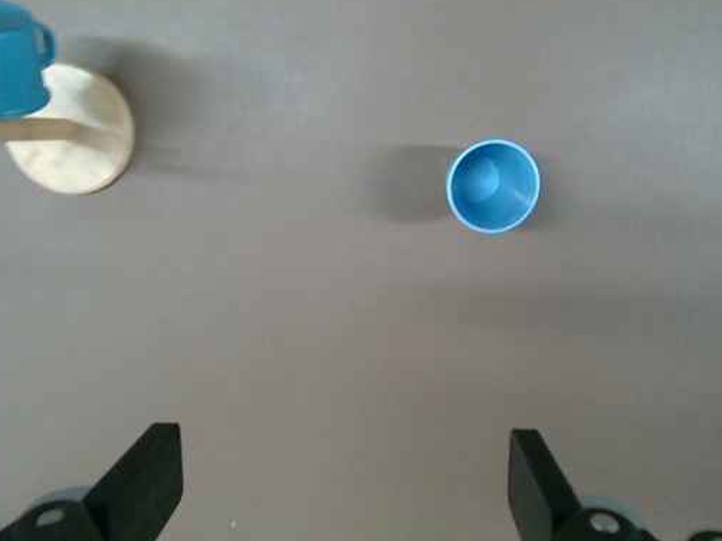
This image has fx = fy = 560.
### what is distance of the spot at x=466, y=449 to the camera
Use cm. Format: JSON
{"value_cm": 64}

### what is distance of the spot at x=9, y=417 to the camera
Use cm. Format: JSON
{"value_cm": 66}

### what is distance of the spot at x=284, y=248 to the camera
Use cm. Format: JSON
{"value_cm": 60}

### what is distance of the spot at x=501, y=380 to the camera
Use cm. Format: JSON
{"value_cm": 62}

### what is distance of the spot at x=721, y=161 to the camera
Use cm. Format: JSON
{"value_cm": 55}

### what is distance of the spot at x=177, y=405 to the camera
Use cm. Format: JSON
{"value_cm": 65}

